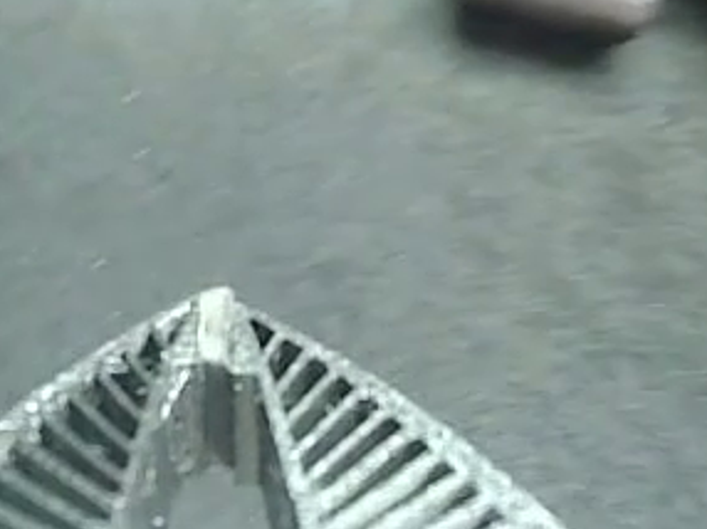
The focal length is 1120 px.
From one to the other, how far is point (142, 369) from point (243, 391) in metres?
0.011

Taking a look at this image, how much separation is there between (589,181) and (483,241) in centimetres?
2.4

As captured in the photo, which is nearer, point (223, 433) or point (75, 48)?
point (223, 433)

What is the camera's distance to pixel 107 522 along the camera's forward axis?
3.77 inches

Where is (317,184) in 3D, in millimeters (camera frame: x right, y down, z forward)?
(-6, -14, 198)

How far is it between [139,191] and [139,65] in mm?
23

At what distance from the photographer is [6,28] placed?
19.2 cm

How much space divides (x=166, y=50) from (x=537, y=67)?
0.070 metres

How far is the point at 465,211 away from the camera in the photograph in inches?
7.96

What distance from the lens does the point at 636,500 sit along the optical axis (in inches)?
7.79

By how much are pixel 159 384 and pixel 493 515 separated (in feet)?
0.125

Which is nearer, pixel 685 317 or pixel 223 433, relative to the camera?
pixel 223 433

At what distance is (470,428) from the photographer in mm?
195

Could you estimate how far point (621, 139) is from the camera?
0.211m

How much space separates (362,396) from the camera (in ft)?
0.371

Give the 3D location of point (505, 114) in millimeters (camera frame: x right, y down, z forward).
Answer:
(28, -28, 208)

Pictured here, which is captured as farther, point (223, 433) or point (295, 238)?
point (295, 238)

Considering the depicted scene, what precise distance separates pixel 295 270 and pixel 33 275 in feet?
0.143

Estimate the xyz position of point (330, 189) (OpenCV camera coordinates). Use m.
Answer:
(-0.004, -0.013, 0.198)

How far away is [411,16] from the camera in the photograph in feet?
0.684

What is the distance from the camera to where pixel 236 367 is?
0.121m
